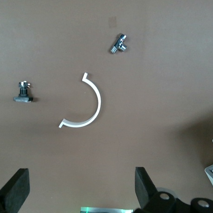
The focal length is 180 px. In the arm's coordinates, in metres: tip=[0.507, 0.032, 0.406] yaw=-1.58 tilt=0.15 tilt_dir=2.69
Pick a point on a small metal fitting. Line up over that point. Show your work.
Small metal fitting: at (119, 43)
Spot straight below the gripper: (99, 95)
Offset right in the image ≈ 0.060 m
Offset up in the image ≈ 0.152 m
Image right, in the arm's axes = (cos(yaw), sin(yaw)) = (cos(-1.58), sin(-1.58)) = (-0.009, -1.000)
Image up, in the arm's axes = (-sin(yaw), cos(yaw)) = (1.000, -0.009)
Move = offset right · image right + offset up · image up = 0.060 · (-0.009, -1.000) + 0.152 · (1.000, -0.009) = (0.151, -0.061) m
New position = tip + move = (0.507, 0.032) + (0.151, -0.061) = (0.658, -0.029) m
Length of the move = √(0.151² + (-0.061)²) = 0.163 m
Lined up already (within 0.02 m)? 0.163 ≥ 0.02, so no
